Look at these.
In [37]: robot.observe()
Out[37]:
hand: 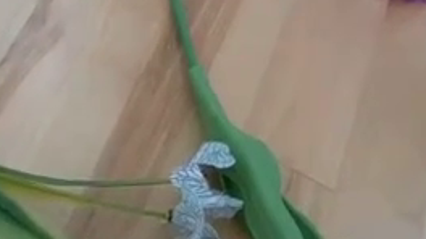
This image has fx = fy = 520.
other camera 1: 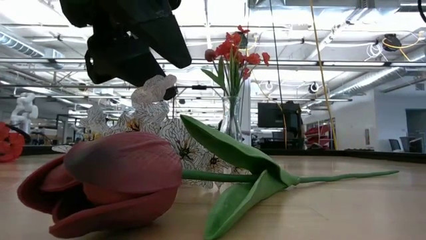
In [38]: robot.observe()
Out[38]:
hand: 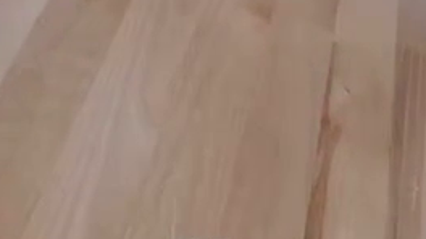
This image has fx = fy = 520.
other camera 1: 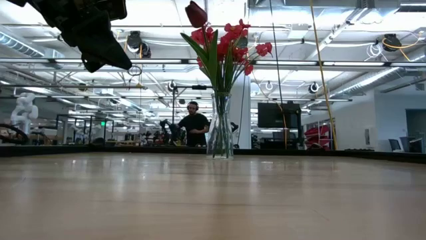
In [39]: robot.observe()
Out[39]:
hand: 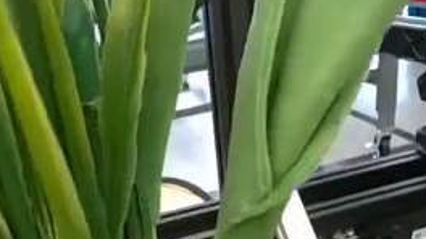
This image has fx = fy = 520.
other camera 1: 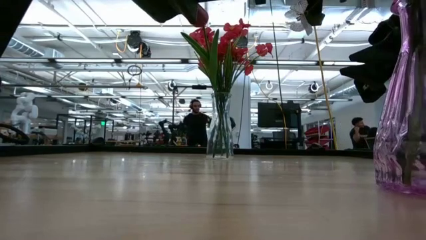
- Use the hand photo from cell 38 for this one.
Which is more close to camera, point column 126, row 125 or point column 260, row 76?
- I'd say point column 126, row 125.
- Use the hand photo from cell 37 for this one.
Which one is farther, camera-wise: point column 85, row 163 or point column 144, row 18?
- Point column 144, row 18.
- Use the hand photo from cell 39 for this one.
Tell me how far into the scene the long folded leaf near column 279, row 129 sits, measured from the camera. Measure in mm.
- Roughly 81 millimeters from the viewpoint.
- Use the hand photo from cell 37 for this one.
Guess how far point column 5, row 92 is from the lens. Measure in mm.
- Roughly 188 millimeters from the viewpoint.
